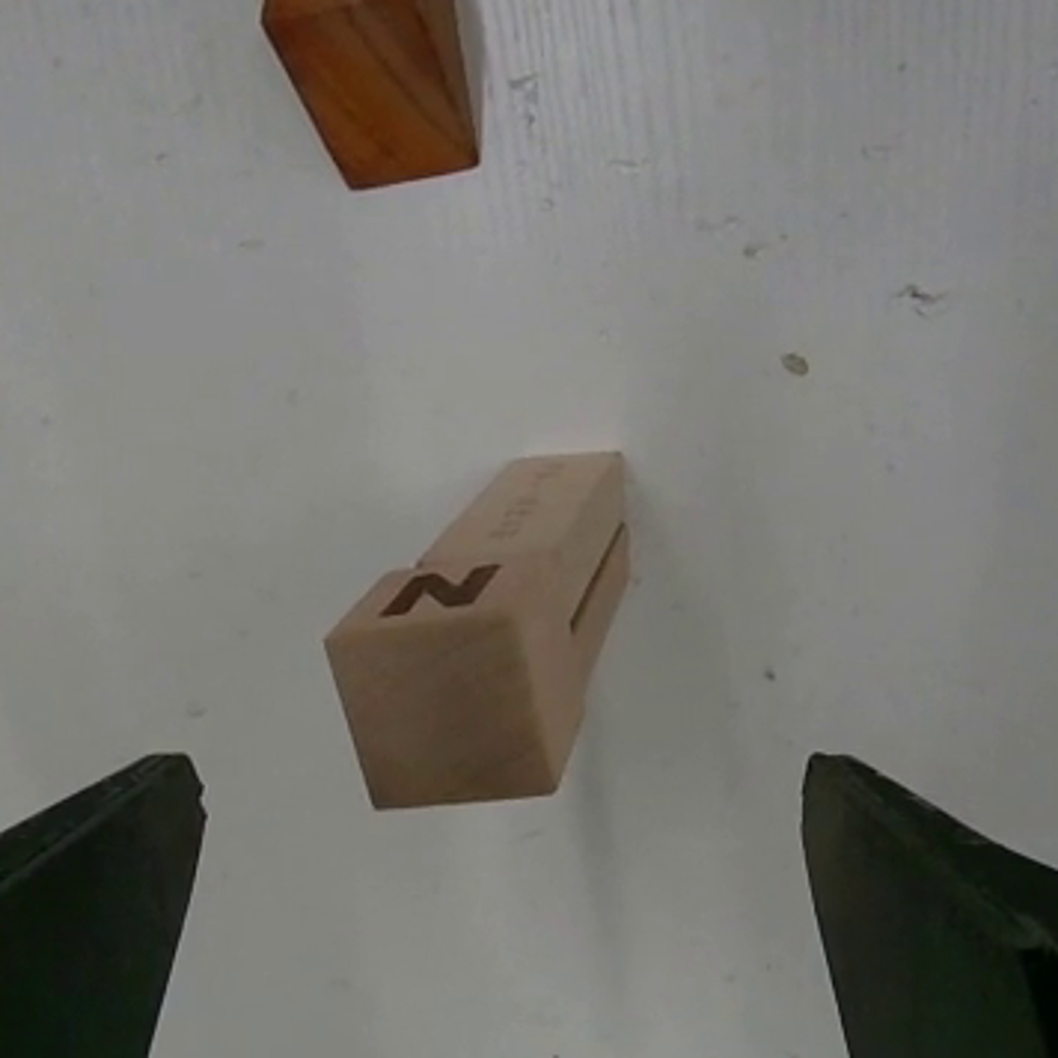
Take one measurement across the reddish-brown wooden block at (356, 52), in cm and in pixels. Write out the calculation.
Physical span ≈ 3.4 cm
Opposite edges: (282, 63), (459, 38)
Span in pixels = √((459 − 282)² + (63 − 38)²) = 179 px
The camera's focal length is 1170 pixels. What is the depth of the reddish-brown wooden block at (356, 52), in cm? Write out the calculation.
Distance from the camera = focal length × physical span / span in pixels = 1170 × 3.4 / 179 = 22.2 cm
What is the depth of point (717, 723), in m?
0.28
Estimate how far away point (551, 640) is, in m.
0.18
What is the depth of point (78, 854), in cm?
11.3
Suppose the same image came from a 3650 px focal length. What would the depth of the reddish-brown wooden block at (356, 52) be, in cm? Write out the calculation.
Distance from the camera = focal length × physical span / span in pixels = 3650 × 3.4 / 179 = 69.3 cm
